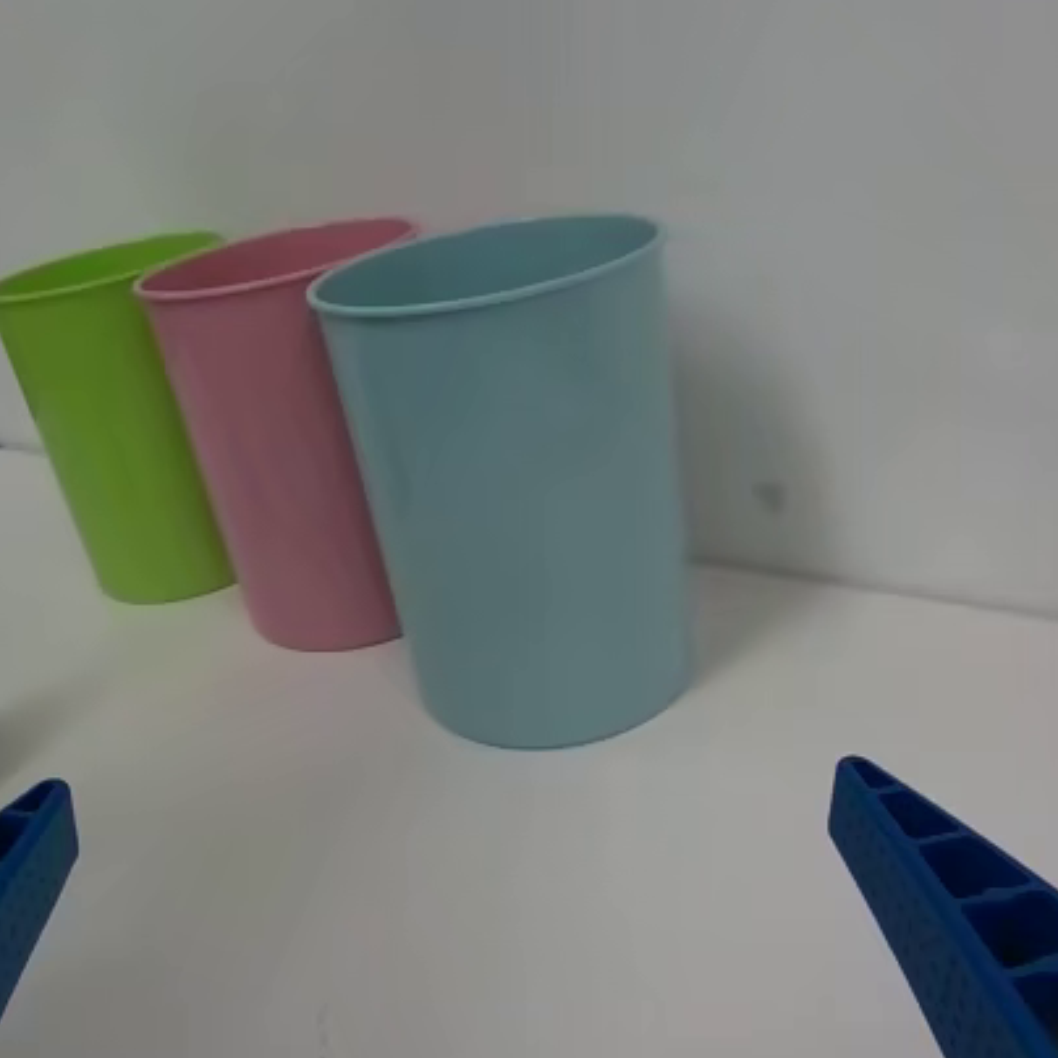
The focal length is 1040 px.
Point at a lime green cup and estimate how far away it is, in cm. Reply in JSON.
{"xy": [108, 417], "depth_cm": 65.5}
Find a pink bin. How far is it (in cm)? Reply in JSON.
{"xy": [284, 425], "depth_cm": 54.0}
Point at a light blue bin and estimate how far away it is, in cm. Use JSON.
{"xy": [517, 470], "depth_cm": 42.7}
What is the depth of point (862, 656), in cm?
51.2
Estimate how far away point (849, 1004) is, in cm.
34.1
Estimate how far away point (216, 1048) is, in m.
0.376
